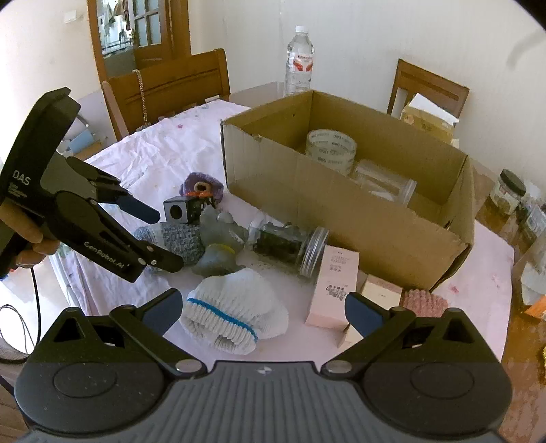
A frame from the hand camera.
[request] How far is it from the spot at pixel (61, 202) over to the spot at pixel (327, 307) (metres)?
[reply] 0.228 m.
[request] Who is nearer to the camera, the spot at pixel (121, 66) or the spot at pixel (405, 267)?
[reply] The spot at pixel (405, 267).
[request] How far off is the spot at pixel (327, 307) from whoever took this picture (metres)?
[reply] 0.211 m.
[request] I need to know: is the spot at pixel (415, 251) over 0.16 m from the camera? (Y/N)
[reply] Y.
